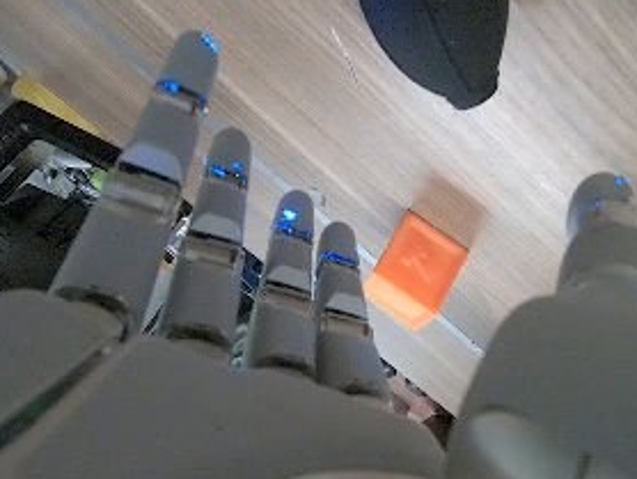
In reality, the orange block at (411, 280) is 5 cm wide.
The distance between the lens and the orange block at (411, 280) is 37 cm.
